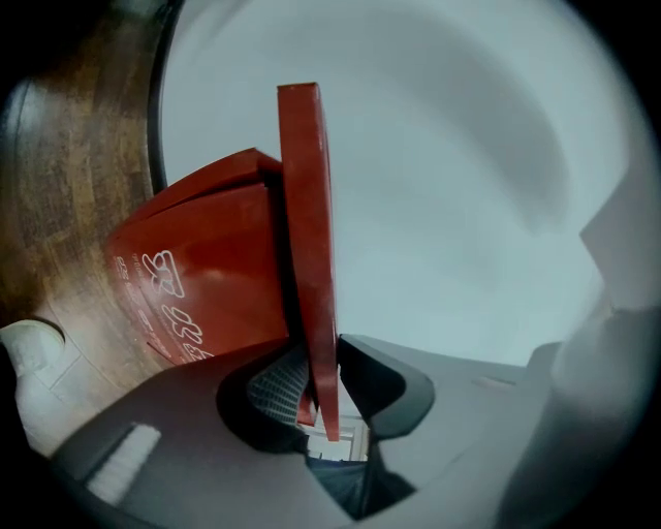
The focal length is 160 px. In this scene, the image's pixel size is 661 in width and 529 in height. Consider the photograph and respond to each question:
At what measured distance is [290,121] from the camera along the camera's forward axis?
48mm
